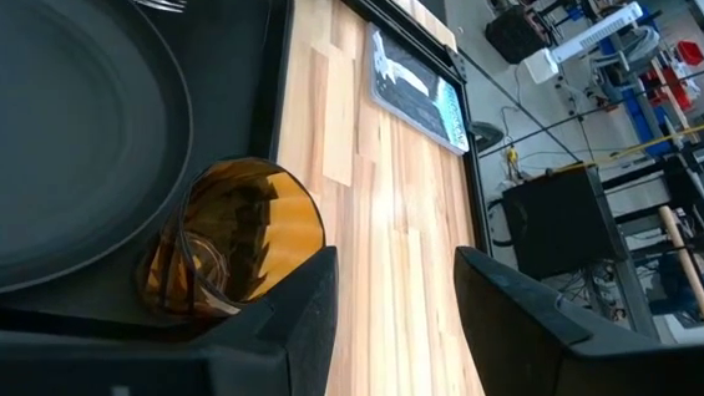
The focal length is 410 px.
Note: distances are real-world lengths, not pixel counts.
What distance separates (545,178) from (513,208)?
0.27 metres

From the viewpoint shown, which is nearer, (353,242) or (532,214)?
(353,242)

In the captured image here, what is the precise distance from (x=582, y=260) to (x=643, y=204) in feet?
3.72

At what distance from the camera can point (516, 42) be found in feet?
13.26

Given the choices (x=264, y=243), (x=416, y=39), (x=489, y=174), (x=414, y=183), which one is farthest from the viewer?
(x=489, y=174)

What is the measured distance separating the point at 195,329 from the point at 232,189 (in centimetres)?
10.3

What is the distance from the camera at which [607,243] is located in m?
2.19

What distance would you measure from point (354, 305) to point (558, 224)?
7.638ft

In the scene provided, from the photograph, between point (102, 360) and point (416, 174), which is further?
point (416, 174)

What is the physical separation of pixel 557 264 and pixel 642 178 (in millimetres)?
1247

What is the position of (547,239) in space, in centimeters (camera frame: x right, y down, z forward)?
(118.5, 25.2, 239.8)

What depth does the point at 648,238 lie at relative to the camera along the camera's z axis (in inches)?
103.50

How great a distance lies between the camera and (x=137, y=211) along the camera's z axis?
266 mm

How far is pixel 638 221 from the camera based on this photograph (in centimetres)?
263.7

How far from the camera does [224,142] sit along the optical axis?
36.8 centimetres

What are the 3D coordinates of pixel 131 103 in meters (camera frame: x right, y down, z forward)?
(-0.164, -0.070, 0.302)

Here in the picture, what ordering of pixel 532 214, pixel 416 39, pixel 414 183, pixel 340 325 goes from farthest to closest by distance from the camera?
pixel 532 214
pixel 416 39
pixel 414 183
pixel 340 325

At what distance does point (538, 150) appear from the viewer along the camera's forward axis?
3839 mm

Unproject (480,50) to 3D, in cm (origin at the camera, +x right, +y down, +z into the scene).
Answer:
(121.0, -138.9, 372.4)

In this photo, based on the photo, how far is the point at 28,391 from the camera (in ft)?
0.12

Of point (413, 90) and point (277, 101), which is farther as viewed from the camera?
point (413, 90)

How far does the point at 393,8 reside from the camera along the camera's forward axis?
672 mm

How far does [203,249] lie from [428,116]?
1.445 feet
